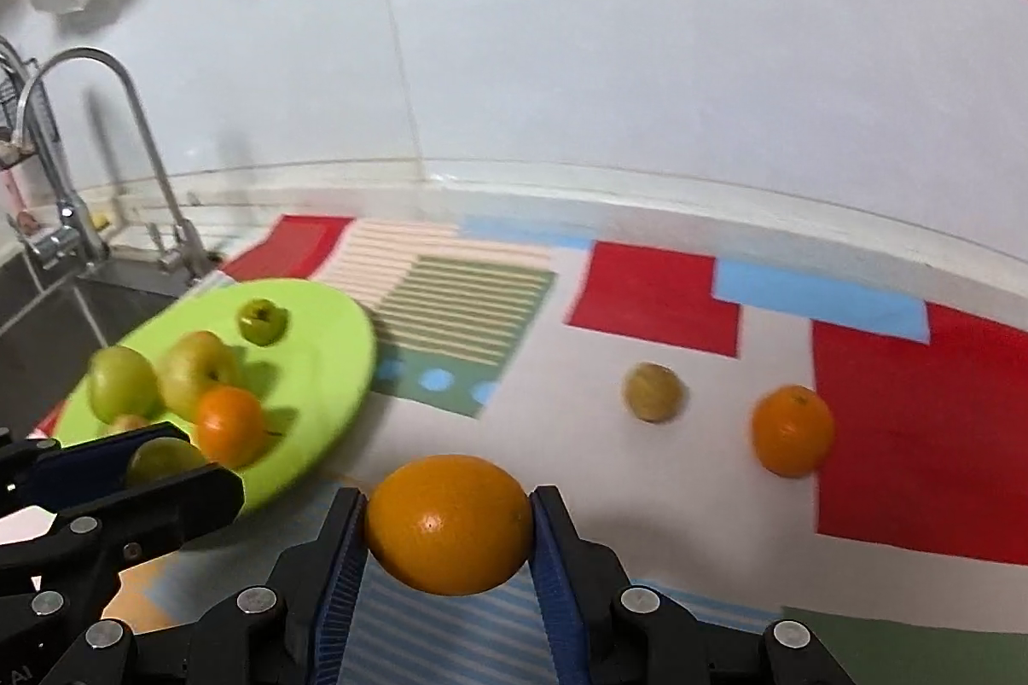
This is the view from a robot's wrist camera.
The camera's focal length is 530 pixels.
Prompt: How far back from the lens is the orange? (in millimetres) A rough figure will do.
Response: I'd say 101 mm.

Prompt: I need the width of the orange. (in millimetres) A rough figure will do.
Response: Roughly 36 mm.

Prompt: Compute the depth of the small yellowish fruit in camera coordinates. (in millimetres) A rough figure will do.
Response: Its depth is about 232 mm.

